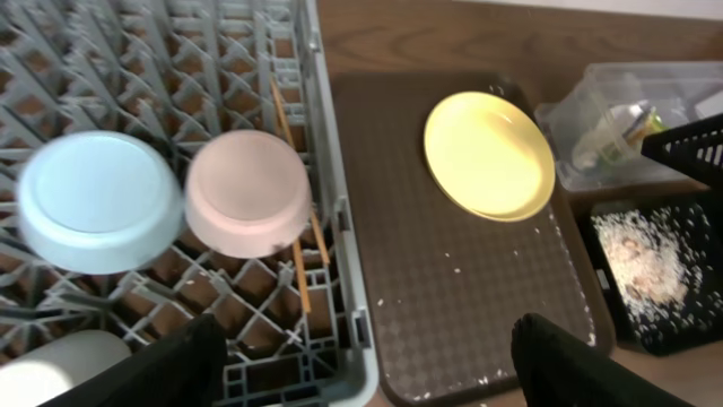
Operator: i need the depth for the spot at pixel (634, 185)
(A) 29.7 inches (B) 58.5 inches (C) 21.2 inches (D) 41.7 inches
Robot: C
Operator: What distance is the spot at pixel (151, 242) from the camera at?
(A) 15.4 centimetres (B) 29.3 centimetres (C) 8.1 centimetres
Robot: B
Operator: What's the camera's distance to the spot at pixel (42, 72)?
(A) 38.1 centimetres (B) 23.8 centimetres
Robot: A
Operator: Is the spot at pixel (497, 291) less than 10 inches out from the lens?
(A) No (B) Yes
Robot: A
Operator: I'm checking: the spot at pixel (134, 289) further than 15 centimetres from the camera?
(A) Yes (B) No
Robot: A
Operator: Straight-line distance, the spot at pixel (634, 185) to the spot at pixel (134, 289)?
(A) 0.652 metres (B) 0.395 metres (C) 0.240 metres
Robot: A
